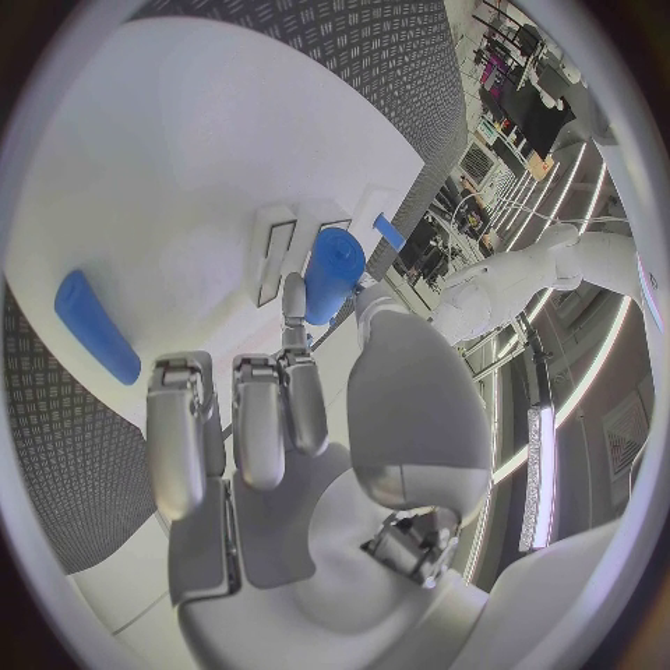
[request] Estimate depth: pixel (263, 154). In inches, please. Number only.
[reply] 2.6
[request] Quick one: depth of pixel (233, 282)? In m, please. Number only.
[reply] 0.107
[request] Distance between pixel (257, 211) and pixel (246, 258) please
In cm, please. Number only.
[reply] 2.6
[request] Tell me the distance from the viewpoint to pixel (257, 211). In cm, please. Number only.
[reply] 8.6
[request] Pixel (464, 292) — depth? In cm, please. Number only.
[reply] 28.8
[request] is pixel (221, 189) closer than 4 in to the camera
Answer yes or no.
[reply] Yes
